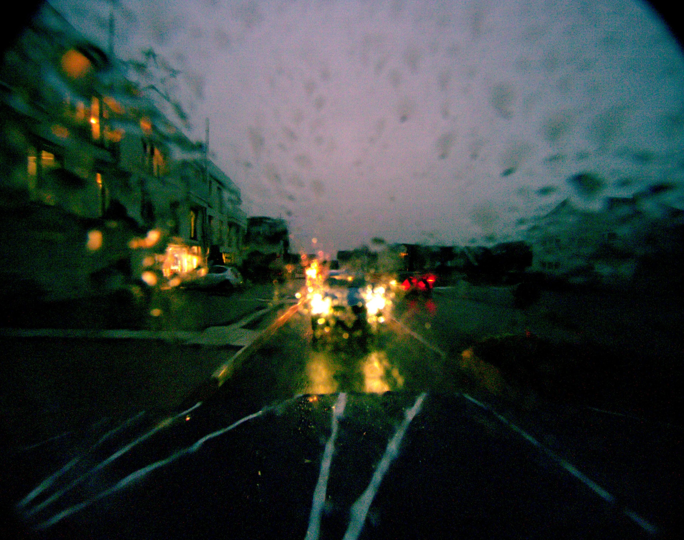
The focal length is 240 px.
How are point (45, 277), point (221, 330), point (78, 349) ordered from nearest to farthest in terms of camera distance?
1. point (78, 349)
2. point (221, 330)
3. point (45, 277)

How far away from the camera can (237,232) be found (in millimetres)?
28605

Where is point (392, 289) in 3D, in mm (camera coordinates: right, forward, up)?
(4129, 20216, -1451)

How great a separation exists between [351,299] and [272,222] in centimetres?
3926

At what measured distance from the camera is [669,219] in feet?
69.9

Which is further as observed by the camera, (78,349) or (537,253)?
(537,253)

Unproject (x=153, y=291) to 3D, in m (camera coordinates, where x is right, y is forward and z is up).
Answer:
(-10.81, 13.68, -1.06)

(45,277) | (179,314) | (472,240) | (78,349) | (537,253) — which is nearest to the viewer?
(78,349)

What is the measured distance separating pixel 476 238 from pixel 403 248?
51.3 m

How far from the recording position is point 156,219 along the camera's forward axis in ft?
46.6

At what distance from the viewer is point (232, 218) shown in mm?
25162

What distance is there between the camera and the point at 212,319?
727 cm

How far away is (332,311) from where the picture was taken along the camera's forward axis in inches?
215

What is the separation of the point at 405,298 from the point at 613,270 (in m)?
24.3

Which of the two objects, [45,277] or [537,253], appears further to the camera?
[537,253]

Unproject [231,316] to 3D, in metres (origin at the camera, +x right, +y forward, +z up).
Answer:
(-3.62, 7.77, -1.42)

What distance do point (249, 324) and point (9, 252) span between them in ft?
26.4

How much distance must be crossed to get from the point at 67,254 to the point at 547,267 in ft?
133

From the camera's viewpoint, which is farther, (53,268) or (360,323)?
(53,268)

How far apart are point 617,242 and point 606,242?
0.86 m

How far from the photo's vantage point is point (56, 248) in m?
8.85

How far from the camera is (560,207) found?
27.2 metres

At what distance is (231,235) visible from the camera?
2650 centimetres
